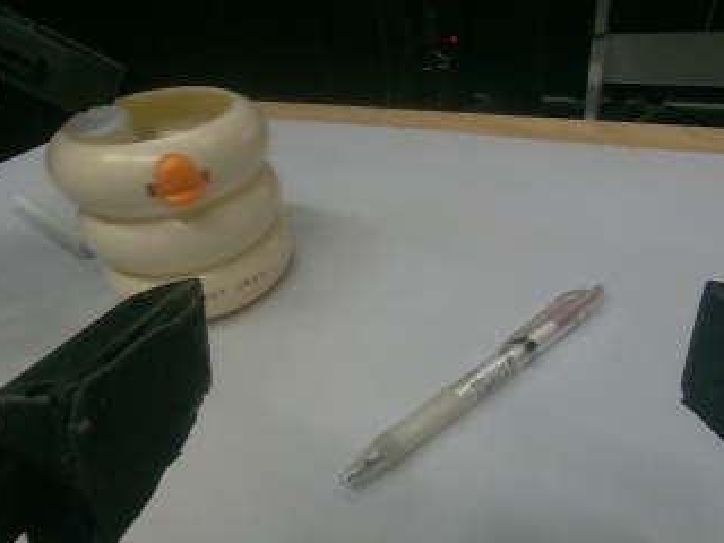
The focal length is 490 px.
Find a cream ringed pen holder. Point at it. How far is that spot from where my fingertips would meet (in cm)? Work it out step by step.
Where the fingertips would meet: pixel (434, 300), depth ≈ 11.2 cm
Cream ringed pen holder: pixel (161, 168), depth ≈ 20.8 cm
Ahead = object depth - fingertip depth = 20.8 - 11.2 = 9.6 cm
Right of the fingertips ≈ -10.8 cm
Down from the fingertips ≈ -5.0 cm
Distance = √(ahead² + right² + down²) = √(9.6² + (-10.8)² + (-5.0)²) = 15.3 cm
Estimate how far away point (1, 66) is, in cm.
19.9
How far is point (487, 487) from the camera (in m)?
0.17
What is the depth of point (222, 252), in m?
0.24
